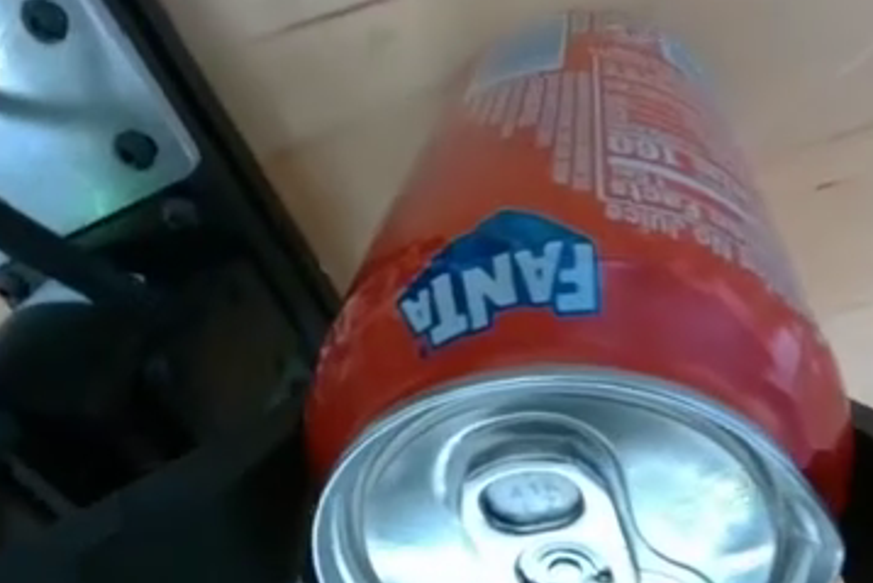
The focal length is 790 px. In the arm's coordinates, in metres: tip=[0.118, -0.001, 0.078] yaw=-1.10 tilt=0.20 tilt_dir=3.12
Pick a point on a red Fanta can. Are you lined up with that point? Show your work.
Red Fanta can: pixel (574, 335)
Spot straight below the gripper: (555, 428)
Error right in the image ≈ 0.001 m
Error up in the image ≈ 0.029 m
Image right, in the arm's axes = (cos(yaw), sin(yaw)) = (cos(-1.10), sin(-1.10)) = (0.454, -0.891)
Image up, in the arm's axes = (-sin(yaw), cos(yaw)) = (0.891, 0.454)
Move = error right · image right + error up · image up = 0.001 · (0.454, -0.891) + 0.029 · (0.891, 0.454) = (0.026, 0.012) m
Goal = tip + move = (0.118, -0.001) + (0.026, 0.012) = (0.144, 0.011) m
Length of the move = √(0.026² + 0.012²) = 0.029 m
Lined up (within 0.02 m)? 0.029 ≥ 0.02, so no
